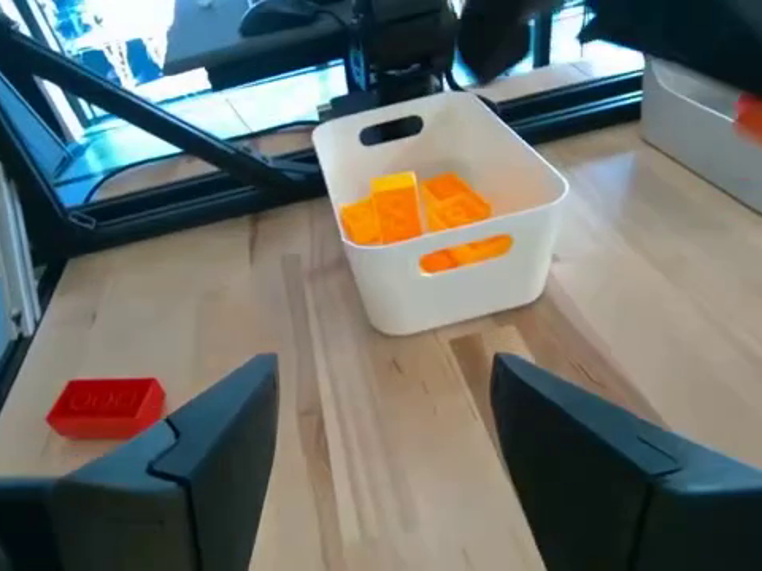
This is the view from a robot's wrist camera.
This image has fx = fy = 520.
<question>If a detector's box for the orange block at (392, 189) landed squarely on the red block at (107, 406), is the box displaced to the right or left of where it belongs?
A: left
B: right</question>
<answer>A</answer>
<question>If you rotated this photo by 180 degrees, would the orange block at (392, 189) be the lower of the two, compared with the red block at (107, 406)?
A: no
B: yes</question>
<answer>B</answer>
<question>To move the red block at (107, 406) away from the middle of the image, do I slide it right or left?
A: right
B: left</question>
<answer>B</answer>
